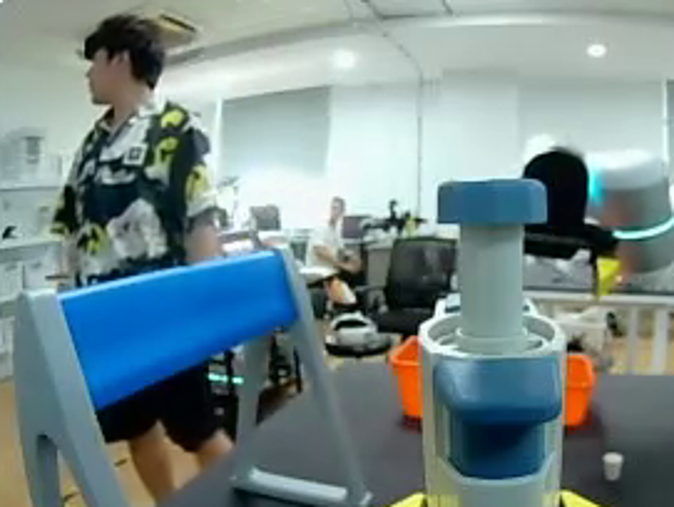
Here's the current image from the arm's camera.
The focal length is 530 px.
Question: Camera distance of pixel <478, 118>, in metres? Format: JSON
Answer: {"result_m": 5.355}

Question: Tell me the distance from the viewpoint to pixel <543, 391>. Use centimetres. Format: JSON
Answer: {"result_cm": 7.7}

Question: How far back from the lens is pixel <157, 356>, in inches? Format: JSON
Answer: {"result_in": 13.1}

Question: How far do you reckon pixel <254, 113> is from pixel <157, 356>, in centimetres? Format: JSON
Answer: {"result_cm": 644.5}

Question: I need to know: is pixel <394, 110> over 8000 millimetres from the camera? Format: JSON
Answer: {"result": false}

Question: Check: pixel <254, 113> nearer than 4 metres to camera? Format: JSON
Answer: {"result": false}

